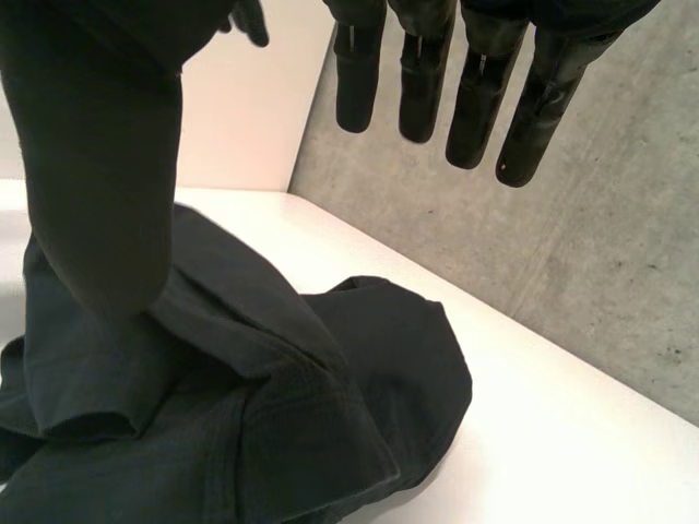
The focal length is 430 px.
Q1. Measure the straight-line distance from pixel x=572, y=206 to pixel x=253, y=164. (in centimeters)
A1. 59.9 cm.

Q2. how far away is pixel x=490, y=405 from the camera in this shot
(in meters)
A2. 0.449 m.

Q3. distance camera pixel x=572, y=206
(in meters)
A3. 0.641 m.

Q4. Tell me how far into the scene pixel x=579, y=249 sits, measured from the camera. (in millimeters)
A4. 640 mm.

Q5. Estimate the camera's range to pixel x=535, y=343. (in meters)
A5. 0.643 m.

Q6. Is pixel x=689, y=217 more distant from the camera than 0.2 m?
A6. Yes.

